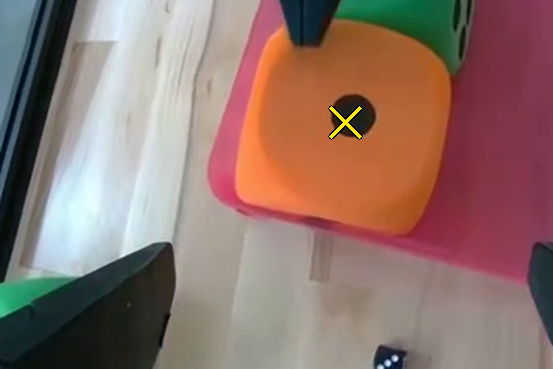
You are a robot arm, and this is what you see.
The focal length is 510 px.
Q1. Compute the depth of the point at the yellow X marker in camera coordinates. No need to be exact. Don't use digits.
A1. one hundred ninety-eight millimetres

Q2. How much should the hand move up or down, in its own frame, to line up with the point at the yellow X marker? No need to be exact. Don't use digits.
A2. six millimetres up

